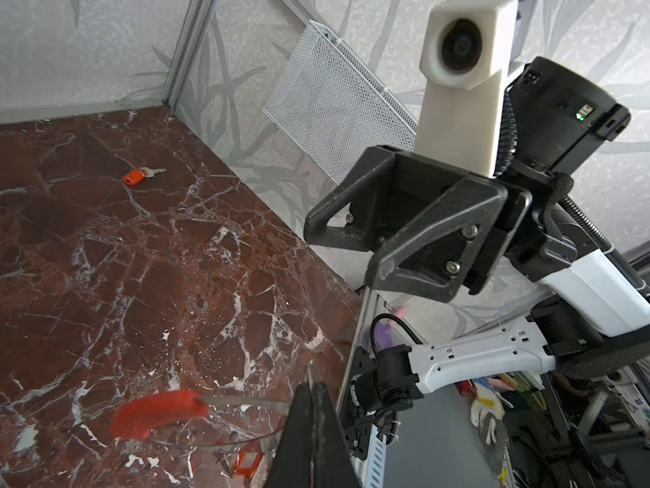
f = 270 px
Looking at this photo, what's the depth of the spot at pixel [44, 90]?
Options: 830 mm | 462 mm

462 mm

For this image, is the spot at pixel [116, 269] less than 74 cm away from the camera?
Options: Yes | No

Yes

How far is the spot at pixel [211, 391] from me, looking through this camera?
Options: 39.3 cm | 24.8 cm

39.3 cm

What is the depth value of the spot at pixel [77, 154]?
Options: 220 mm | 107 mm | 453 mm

453 mm

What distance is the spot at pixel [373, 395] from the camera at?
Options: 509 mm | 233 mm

509 mm

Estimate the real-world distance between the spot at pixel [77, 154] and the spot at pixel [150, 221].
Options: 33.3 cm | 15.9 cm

15.9 cm

